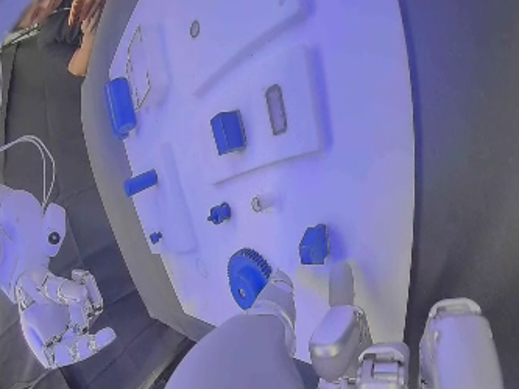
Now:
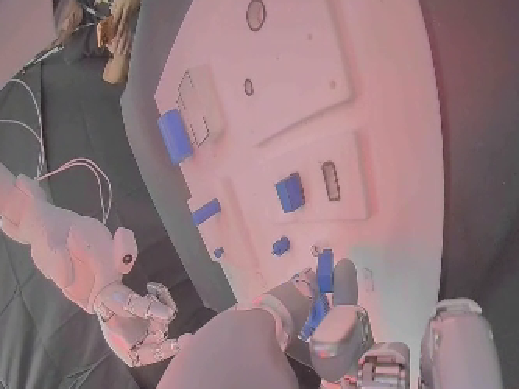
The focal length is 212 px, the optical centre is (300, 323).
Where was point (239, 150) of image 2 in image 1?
[180, 105]
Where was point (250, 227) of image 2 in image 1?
[188, 200]
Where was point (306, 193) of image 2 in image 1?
[247, 133]
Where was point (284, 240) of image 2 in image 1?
[224, 206]
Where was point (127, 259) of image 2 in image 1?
[53, 238]
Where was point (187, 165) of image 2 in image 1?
[131, 140]
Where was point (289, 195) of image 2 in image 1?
[225, 131]
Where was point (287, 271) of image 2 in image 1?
[228, 245]
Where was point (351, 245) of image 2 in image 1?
[301, 191]
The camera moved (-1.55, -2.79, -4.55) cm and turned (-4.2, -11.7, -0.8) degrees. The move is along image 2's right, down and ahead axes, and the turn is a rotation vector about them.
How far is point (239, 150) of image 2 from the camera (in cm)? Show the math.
Match in image 1: (180, 105)
Lens distortion: too large to triangulate
Depth ≈ 19.3 cm
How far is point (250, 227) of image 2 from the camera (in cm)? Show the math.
Match in image 1: (188, 200)
Lens distortion: too large to triangulate
Depth ≈ 26.3 cm
